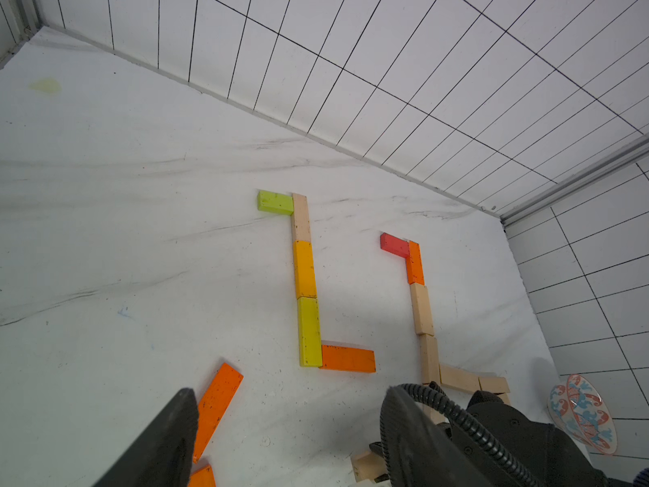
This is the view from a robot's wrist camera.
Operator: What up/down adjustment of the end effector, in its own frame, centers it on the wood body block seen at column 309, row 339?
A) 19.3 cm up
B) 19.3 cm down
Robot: B
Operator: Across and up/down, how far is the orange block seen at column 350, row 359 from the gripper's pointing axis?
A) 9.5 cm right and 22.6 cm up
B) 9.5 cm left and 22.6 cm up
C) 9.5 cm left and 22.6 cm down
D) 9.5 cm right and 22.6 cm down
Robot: D
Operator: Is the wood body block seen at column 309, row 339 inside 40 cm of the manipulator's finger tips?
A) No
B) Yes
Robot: B
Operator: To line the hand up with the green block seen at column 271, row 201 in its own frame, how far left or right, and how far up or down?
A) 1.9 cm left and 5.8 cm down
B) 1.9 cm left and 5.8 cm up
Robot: A
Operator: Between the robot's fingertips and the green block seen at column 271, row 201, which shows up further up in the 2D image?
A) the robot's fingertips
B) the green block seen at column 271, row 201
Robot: B
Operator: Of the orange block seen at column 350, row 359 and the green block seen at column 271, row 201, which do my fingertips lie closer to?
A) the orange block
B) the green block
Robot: A
